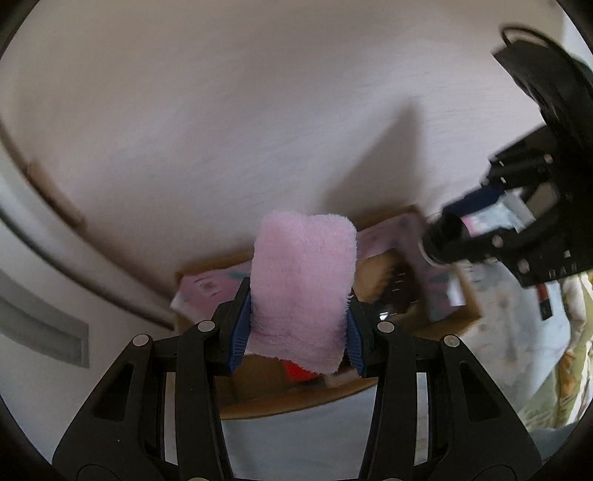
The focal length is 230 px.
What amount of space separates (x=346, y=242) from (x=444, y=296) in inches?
8.18

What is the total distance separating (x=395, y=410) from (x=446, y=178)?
321 mm

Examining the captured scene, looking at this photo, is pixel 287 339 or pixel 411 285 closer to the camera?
pixel 287 339

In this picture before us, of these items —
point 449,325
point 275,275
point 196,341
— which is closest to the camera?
point 196,341

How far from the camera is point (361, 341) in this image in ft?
0.234

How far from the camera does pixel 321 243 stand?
9.1cm

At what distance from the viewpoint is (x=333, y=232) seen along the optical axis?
0.093m

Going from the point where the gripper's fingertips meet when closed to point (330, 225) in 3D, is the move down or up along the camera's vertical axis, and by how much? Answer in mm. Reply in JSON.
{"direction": "up", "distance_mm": 42}

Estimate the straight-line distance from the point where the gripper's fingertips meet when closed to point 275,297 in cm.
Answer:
3.9

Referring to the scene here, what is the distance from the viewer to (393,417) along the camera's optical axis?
0.040 metres

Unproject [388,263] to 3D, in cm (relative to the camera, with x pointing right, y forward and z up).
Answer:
(12.9, 29.8, -2.8)

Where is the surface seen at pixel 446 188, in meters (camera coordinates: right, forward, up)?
(0.228, 0.281, 0.083)

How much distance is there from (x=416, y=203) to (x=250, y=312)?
0.898 feet

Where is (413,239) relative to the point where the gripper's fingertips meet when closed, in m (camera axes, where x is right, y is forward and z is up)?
(0.147, 0.127, 0.040)

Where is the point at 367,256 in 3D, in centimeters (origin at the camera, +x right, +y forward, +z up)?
(9.7, 29.8, -1.8)

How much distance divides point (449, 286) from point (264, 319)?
216 millimetres

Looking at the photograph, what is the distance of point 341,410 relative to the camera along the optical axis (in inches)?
9.52

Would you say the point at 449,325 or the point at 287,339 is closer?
the point at 287,339

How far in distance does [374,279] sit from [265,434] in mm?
266

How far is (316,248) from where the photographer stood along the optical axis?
0.091m

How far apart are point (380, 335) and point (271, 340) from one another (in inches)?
2.05

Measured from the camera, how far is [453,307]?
20.5 cm

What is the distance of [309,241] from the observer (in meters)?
0.091

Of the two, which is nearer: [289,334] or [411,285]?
[289,334]

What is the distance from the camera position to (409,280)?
0.915 ft

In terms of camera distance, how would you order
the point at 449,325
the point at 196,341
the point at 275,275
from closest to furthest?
the point at 196,341 < the point at 275,275 < the point at 449,325

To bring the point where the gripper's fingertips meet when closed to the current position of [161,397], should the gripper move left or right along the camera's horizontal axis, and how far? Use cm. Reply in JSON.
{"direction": "left", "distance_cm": 4.6}
